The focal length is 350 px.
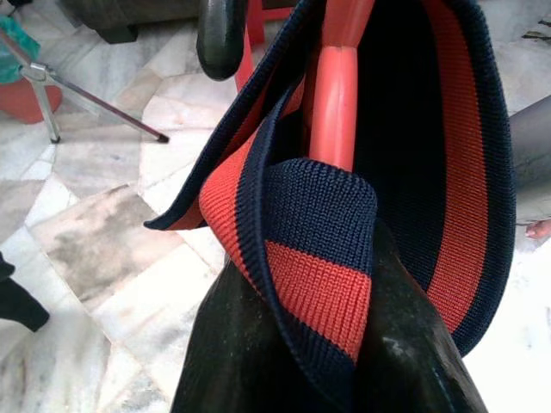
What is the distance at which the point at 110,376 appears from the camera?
81.5 cm

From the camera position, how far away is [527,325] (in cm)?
73.4

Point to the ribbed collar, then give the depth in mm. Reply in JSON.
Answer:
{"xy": [301, 250], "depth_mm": 59}

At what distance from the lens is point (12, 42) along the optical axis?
841 millimetres

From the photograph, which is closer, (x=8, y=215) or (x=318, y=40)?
(x=318, y=40)

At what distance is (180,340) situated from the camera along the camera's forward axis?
832 millimetres

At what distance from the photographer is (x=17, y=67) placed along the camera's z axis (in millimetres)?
1029

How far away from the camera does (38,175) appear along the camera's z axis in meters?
1.104

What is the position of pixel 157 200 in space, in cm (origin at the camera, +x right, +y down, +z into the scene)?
(-35.6, -1.1, 101.5)

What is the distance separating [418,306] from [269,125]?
0.048 metres

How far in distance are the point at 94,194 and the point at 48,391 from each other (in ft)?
1.733

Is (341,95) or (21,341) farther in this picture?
(21,341)

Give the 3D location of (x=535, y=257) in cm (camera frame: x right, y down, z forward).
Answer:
(58.9, 12.2, 79.2)

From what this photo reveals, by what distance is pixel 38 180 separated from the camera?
1093mm

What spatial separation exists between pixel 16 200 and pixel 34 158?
15.2 cm

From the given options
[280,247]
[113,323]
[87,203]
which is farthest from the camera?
[87,203]

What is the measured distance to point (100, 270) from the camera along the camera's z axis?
935mm

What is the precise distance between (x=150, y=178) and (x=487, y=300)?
1066 mm
